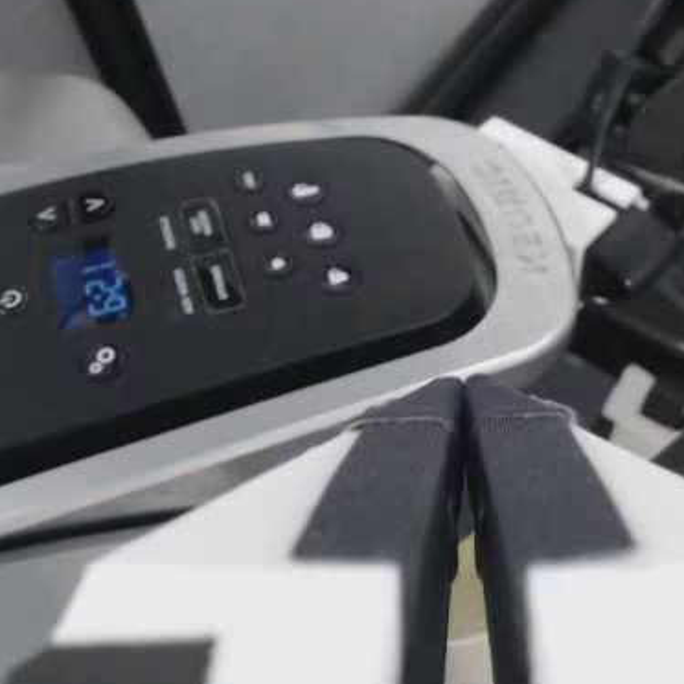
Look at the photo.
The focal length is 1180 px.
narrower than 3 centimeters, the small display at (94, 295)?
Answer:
Yes
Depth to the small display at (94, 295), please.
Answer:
0.288 meters
